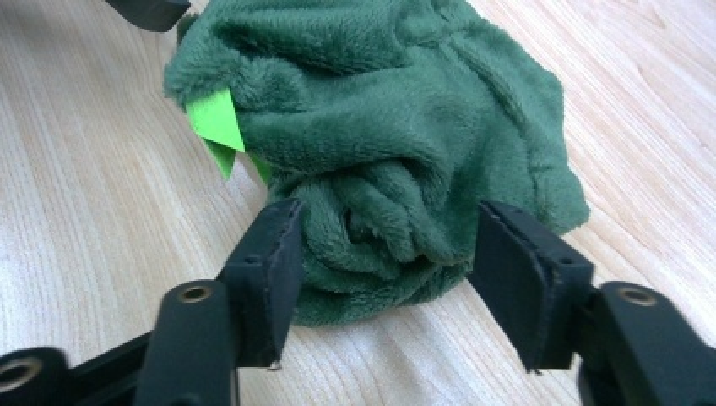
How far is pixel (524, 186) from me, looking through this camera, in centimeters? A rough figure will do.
12 cm.
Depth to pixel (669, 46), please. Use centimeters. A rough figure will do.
23 cm.
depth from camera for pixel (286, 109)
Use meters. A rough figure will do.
0.10 m.
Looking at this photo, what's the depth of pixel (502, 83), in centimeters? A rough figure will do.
13 cm.
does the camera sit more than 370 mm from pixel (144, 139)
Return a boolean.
False
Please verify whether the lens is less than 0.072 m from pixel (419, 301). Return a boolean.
False
